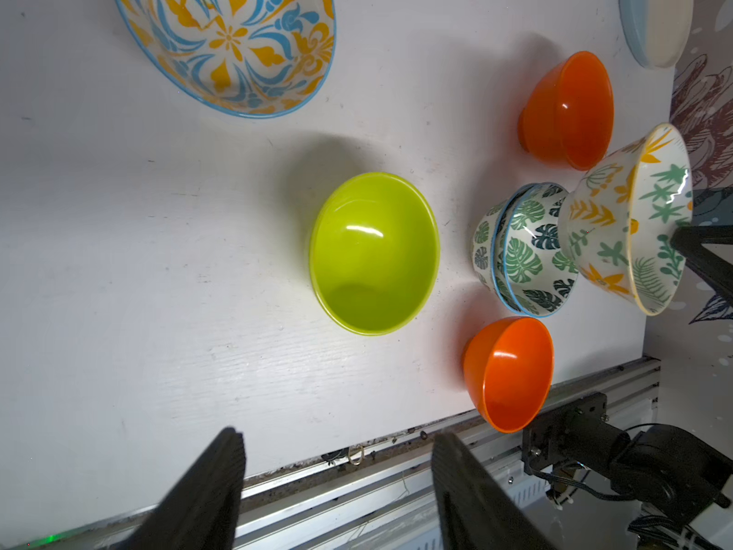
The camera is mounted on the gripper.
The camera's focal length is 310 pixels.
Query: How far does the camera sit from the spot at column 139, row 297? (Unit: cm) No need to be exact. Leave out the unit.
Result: 20
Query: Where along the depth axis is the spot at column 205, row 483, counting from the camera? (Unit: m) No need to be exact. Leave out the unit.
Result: 0.07
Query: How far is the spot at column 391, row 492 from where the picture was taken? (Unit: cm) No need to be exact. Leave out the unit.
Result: 33
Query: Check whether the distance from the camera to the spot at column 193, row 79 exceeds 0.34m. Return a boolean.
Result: false
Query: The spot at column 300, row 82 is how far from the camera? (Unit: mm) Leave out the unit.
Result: 200
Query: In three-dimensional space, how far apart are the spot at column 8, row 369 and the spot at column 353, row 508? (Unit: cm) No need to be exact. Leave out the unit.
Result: 29
